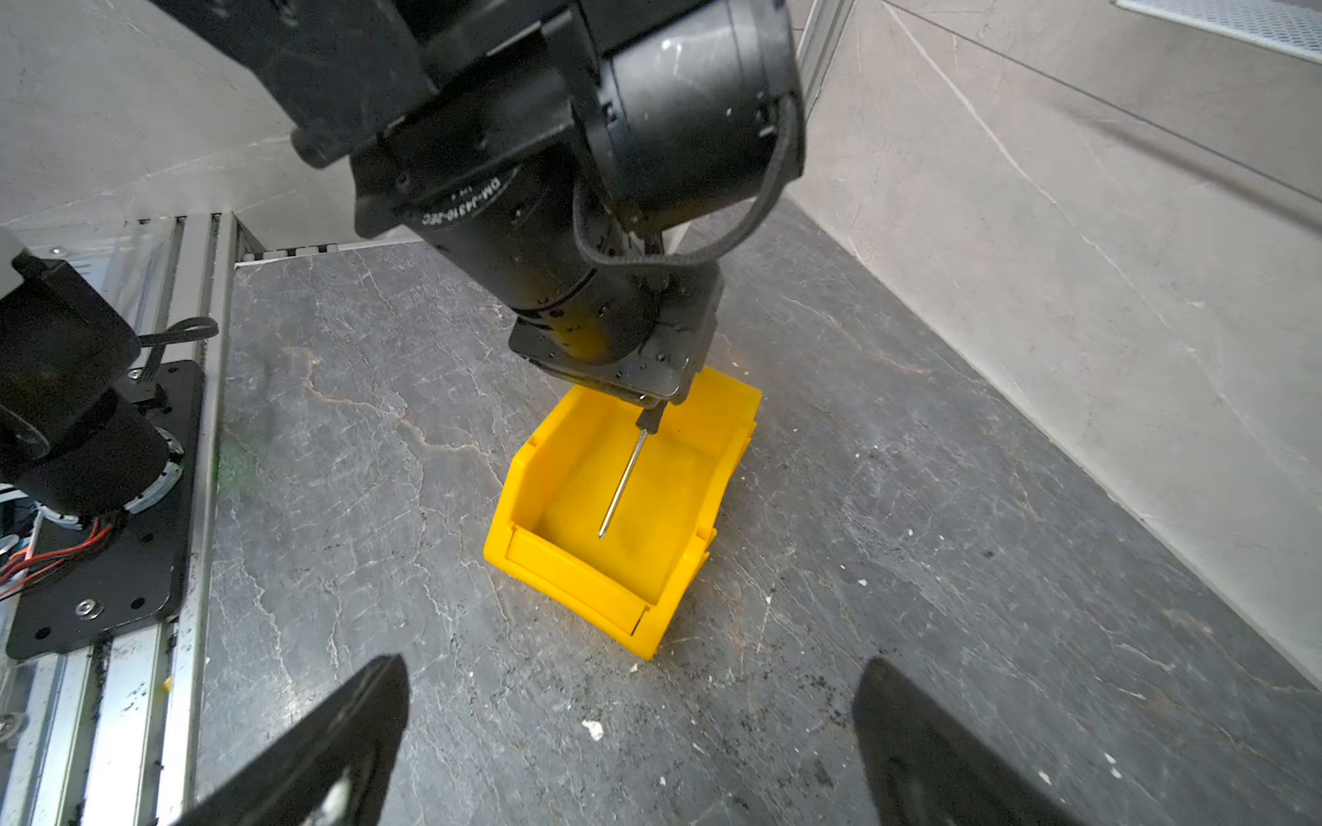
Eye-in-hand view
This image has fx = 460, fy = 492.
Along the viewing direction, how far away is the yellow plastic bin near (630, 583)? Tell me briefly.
322 mm or so.
